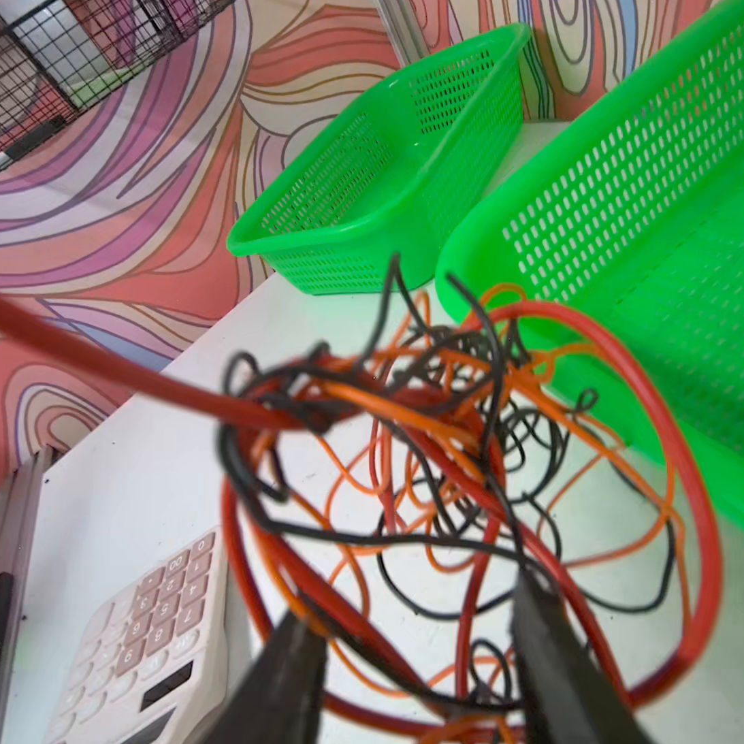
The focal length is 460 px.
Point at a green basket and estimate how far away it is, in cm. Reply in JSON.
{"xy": [390, 176], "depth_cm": 65.0}
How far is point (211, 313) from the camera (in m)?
0.676
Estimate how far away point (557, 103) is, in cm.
57.7
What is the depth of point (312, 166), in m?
0.586
